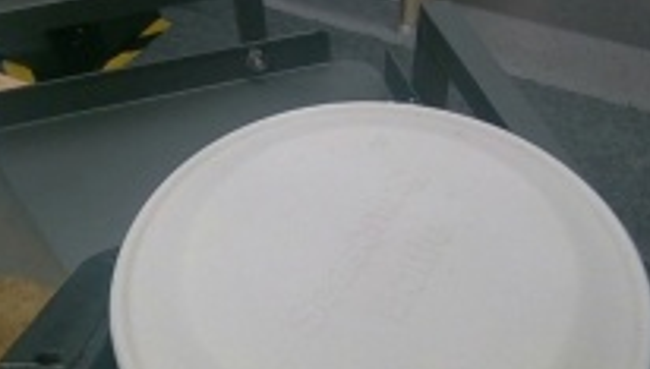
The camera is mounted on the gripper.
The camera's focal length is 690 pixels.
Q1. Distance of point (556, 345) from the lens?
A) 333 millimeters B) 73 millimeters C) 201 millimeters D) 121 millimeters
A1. B) 73 millimeters

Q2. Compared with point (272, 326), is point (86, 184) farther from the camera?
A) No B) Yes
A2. B) Yes

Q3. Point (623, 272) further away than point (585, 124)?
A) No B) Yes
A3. A) No

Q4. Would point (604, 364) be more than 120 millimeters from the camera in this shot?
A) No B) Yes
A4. A) No

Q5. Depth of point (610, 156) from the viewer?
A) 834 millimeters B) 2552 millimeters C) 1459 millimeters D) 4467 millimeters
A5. C) 1459 millimeters

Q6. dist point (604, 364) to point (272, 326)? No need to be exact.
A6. 35 millimeters

